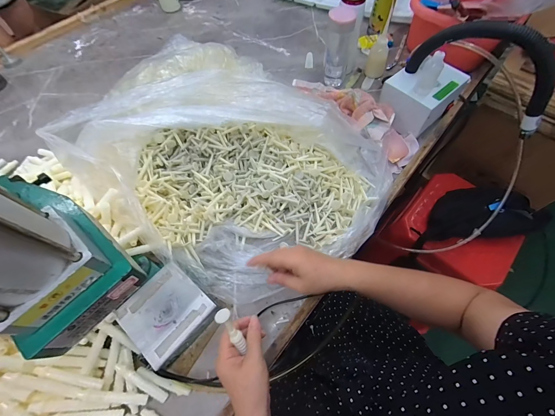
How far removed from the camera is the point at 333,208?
54.4 centimetres

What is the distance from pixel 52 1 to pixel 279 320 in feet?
8.104

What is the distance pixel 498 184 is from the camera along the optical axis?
75.3cm

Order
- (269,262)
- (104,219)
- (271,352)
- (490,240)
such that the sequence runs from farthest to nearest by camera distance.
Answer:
(490,240) → (104,219) → (271,352) → (269,262)

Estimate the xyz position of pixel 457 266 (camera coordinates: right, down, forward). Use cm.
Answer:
(46.0, 15.0, 64.4)

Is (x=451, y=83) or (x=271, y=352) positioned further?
(x=451, y=83)

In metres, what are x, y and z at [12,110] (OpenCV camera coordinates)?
(-0.728, -0.270, 0.756)

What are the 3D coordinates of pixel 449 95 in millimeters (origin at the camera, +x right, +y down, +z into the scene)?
(394, -256, 571)

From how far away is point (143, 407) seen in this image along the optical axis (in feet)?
1.369

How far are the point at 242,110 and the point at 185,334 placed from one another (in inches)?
16.42

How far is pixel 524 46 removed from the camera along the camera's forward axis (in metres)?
0.445

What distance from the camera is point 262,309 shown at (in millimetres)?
473

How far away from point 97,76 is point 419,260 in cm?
109.2

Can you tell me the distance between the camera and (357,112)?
59.4cm

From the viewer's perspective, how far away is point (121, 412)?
40.5 centimetres

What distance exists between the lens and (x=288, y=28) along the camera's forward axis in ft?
2.897

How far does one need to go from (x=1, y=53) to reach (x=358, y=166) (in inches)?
43.87

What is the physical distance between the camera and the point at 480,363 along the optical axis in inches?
8.26

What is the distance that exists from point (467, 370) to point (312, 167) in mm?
411

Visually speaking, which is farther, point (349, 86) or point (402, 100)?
point (349, 86)

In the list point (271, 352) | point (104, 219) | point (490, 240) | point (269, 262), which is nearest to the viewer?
point (269, 262)

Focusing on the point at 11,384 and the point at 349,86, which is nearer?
the point at 11,384

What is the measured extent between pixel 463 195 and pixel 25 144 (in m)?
1.123
